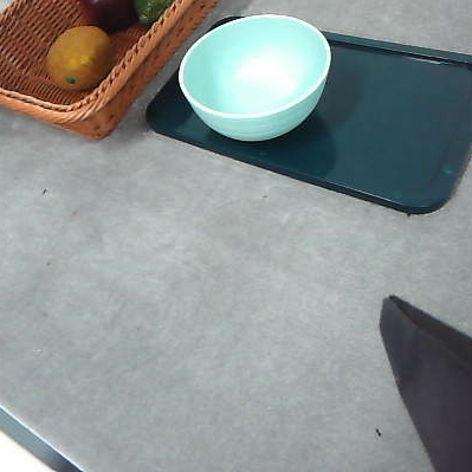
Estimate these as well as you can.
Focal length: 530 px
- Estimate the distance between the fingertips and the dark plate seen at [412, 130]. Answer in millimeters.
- 348 mm
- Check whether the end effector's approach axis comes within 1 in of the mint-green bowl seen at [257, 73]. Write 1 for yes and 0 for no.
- 0
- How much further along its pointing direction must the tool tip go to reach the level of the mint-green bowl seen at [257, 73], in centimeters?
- 37.2 cm
